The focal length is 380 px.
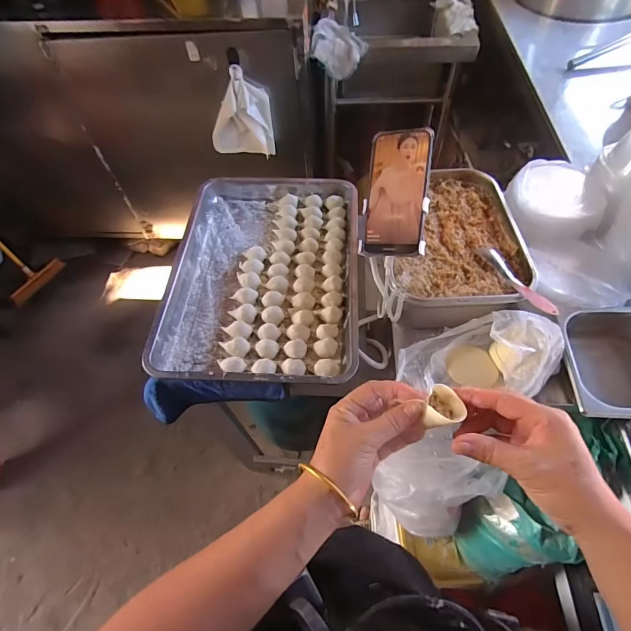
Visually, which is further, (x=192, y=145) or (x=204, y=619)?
(x=192, y=145)

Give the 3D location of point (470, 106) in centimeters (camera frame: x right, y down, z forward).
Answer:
(63.2, -84.2, 160.4)

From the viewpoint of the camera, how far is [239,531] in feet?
0.92

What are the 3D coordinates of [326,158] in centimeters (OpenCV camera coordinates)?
(4.8, -64.3, 162.2)

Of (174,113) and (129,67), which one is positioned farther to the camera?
(174,113)

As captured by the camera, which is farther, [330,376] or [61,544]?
[61,544]

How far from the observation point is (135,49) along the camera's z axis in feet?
4.11

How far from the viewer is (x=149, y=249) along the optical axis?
1.86 metres

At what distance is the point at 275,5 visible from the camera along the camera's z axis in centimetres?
133.3

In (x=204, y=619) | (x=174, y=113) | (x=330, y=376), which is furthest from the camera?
(x=174, y=113)

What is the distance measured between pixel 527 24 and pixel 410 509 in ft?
5.00

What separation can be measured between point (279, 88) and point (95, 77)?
23.31 inches

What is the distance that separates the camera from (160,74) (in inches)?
51.98

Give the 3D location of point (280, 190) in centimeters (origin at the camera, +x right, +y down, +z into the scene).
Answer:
(-7.9, -28.1, 88.5)

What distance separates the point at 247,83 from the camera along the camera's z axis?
1.18 m

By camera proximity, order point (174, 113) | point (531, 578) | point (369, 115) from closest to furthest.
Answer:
point (531, 578) → point (174, 113) → point (369, 115)

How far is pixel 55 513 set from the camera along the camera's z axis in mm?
1167

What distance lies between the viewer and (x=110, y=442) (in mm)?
1331

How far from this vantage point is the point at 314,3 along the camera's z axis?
1.40m

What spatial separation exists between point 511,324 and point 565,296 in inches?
3.87

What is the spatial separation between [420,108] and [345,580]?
1.75m

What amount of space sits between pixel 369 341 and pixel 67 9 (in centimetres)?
137.2
